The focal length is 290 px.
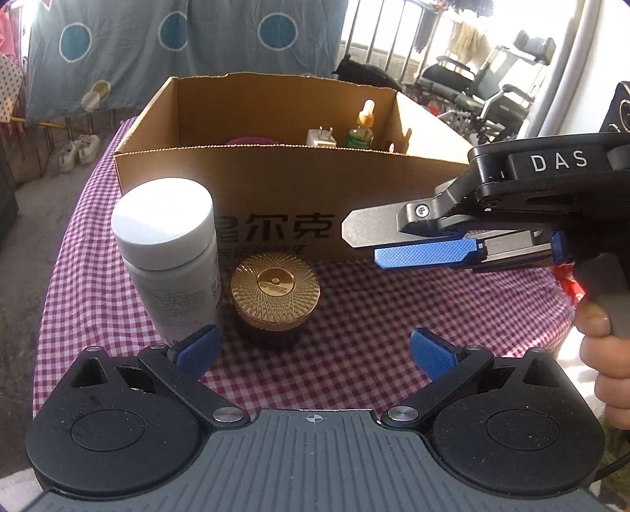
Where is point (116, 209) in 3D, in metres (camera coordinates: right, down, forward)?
(-0.090, -0.023, 0.110)

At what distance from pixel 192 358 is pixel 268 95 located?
312 mm

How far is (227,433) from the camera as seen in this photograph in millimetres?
54

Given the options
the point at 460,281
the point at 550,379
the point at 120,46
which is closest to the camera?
the point at 550,379

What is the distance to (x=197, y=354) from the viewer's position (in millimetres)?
103

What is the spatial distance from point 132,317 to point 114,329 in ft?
0.054

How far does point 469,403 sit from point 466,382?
0.046 ft

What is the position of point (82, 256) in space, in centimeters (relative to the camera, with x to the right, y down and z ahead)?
(-20.0, -0.2, 19.5)

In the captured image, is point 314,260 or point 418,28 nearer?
point 314,260

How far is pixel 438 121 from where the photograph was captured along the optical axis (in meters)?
0.279

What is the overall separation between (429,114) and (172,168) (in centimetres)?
27.9

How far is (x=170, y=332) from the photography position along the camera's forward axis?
0.494 feet

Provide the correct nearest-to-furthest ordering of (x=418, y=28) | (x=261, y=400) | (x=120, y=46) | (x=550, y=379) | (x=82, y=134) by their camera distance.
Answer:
(x=550, y=379) → (x=261, y=400) → (x=120, y=46) → (x=82, y=134) → (x=418, y=28)

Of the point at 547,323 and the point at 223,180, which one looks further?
the point at 547,323

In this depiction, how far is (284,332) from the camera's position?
17.0cm

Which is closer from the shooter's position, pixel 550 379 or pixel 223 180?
pixel 550 379

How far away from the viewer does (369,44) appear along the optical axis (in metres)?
1.321

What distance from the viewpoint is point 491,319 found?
9.35 inches

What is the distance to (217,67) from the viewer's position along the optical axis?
1.148m

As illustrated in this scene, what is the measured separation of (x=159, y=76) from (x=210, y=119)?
119.9 centimetres

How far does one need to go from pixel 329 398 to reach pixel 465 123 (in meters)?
1.213

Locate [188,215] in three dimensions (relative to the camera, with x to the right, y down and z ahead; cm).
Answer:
(-5.4, -1.9, 11.6)

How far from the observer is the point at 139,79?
102.3 centimetres
